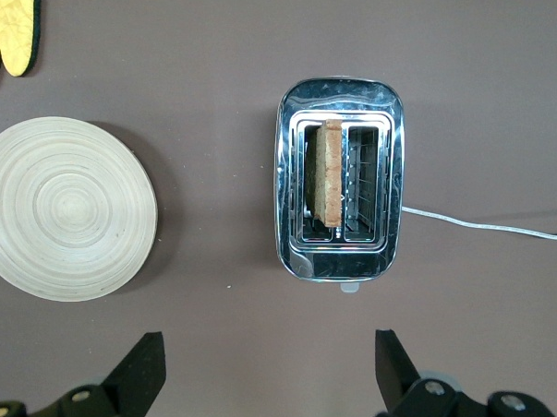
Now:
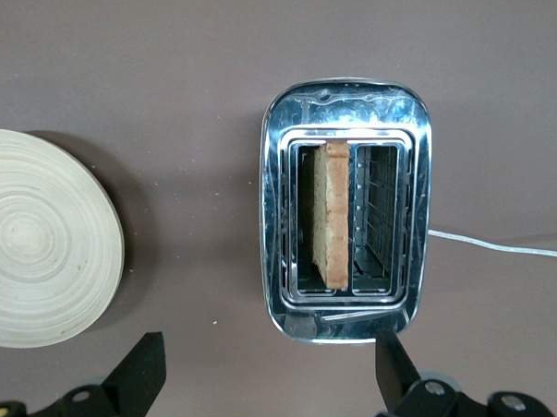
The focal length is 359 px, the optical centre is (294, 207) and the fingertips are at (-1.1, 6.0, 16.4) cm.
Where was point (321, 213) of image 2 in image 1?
[322, 174]
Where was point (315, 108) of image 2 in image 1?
[318, 97]
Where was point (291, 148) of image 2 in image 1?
[299, 127]
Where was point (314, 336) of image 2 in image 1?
[315, 275]
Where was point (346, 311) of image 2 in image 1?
[340, 253]
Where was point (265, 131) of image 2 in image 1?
[280, 114]
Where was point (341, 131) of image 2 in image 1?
[337, 114]
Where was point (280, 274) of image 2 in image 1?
[289, 224]
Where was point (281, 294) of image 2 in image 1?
[289, 240]
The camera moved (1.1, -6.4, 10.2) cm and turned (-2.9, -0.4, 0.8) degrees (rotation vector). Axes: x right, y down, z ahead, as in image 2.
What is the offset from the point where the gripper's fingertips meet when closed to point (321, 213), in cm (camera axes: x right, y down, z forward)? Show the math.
Same point in image 1: (322, 174)
Lens distortion: small
Corrected for the turn = (322, 174) rotated by (2.9, 0.4, -0.8) degrees = (324, 155)
Disparity in y = 155 - 213 = -58 px
Pixels from centre = 155 - 207 = -52 px
Depth = (focal length * move down - pixels from centre * move ahead) / disparity = (359 * (-6.4) - (-52) * 10.2) / (-58) = (-2297.6 - (-530.4)) / (-58) = -1767.2 / (-58) = 30.5 cm
Right of the camera = (x - centre x) * depth / focal length = (321 - 294) * 30.5 / 359 = 2.3 cm
Down from the camera = (y - centre y) * depth / focal length = (213 - 207) * 30.5 / 359 = 0.5 cm
From the fingertips = (right, down, depth) - fingertips = (2.3, 0.5, 30.5) - (-1.1, 6.0, 16.4) = (3.4, -5.5, 14.1) cm
Between the fingers? no
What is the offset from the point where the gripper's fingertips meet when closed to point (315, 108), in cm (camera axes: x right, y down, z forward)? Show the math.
Same point in image 1: (318, 97)
Lens distortion: small
Corrected for the turn = (318, 97) rotated by (2.9, 0.4, -0.8) degrees = (319, 76)
Disparity in y = 76 - 108 = -32 px
Pixels from centre = 76 - 207 = -131 px
Depth = (focal length * move down - pixels from centre * move ahead) / disparity = (359 * (-6.4) - (-131) * 10.2) / (-32) = (-2297.6 - (-1336.2)) / (-32) = -961.4 / (-32) = 30.0 cm
Right of the camera = (x - centre x) * depth / focal length = (315 - 294) * 30.0 / 359 = 1.8 cm
Down from the camera = (y - centre y) * depth / focal length = (108 - 207) * 30.0 / 359 = -8.3 cm
From the fingertips = (right, down, depth) - fingertips = (1.8, -8.3, 30.0) - (-1.1, 6.0, 16.4) = (2.9, -14.3, 13.6) cm
Between the fingers? no
